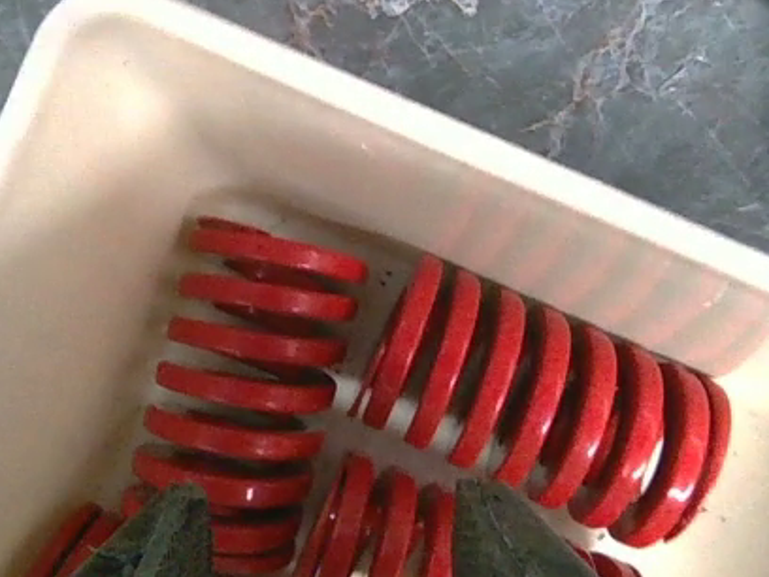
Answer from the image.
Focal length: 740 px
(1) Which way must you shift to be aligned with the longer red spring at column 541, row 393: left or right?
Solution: My answer: right.
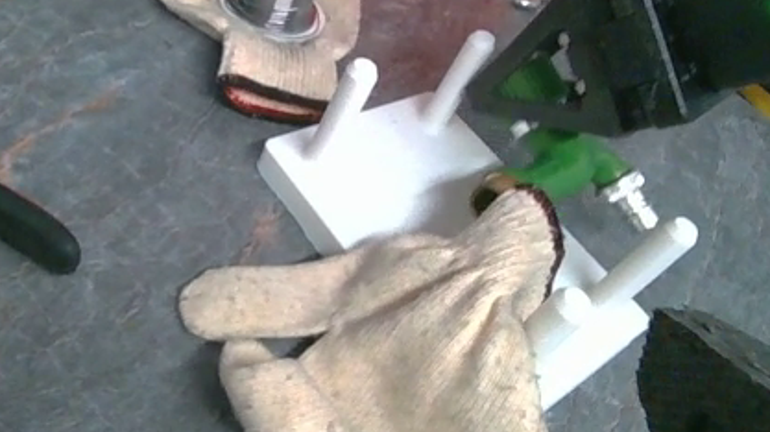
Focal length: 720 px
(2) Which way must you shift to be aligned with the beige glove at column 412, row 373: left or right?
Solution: My answer: right.
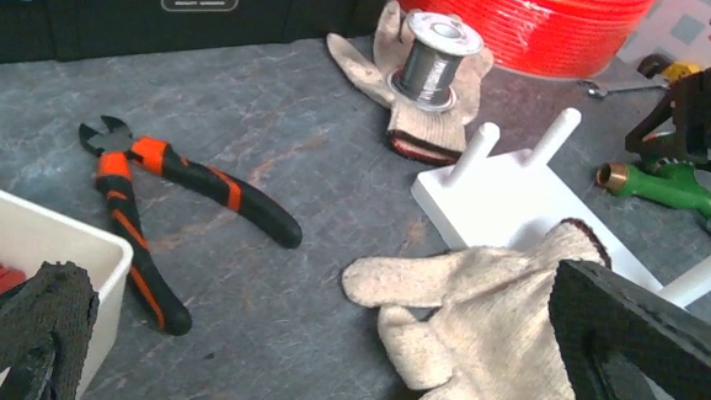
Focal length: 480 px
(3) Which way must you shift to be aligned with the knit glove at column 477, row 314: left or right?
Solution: My answer: right.
